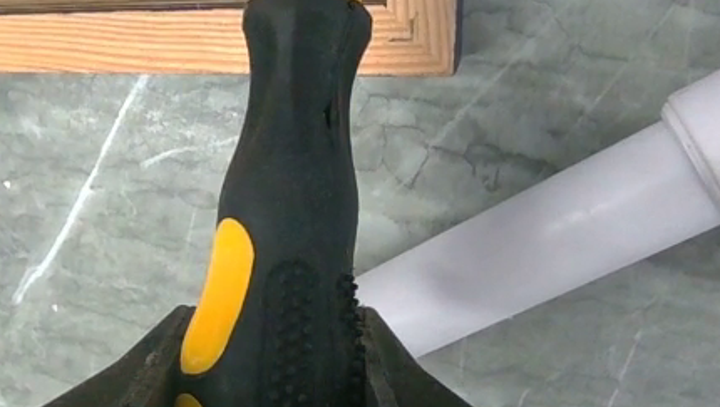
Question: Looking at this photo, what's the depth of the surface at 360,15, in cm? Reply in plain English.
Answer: The surface at 360,15 lies at roughly 11.7 cm from the camera.

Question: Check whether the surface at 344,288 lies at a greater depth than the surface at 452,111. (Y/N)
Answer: N

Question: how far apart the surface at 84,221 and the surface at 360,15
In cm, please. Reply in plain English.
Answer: The surface at 84,221 and the surface at 360,15 sit about 13.9 cm from each other.

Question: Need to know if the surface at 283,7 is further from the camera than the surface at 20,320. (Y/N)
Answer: N

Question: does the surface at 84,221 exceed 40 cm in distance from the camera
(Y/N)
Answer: N

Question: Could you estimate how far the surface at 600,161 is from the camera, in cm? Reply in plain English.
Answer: Seen from the camera, the surface at 600,161 lies at a depth of 16.4 cm.

